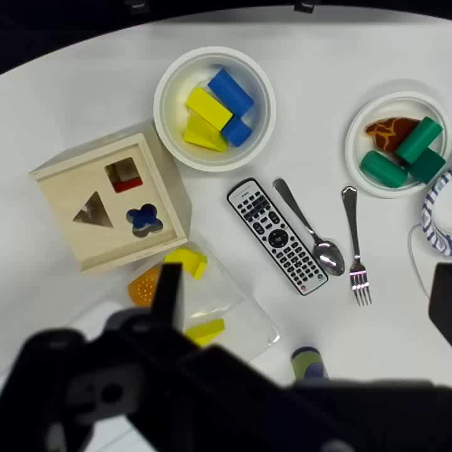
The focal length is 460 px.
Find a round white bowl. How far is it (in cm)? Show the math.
Location: (194, 68)
Edges: (214, 46), (214, 171)
Span in the image = 171 - 46 = 125 px
True span ≈ 15.7 cm
Depth = focal length × true span / span in the image = 460 × 15.7 / 125 = 57.8 cm
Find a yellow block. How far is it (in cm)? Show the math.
Location: (200, 102)
Edges: (190, 93), (226, 122)
Span in the image = √((226 - 190)² + (122 - 93)²) = 46 px
True span ≈ 6.1 cm
Depth = focal length × true span / span in the image = 460 × 6.1 / 46 = 61.0 cm
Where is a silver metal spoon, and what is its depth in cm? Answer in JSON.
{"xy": [326, 253], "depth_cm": 70.8}
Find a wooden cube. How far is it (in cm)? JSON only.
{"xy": [111, 182], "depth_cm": 53.3}
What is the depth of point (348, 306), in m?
0.755
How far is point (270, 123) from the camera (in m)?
0.594
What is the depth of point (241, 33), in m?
0.610
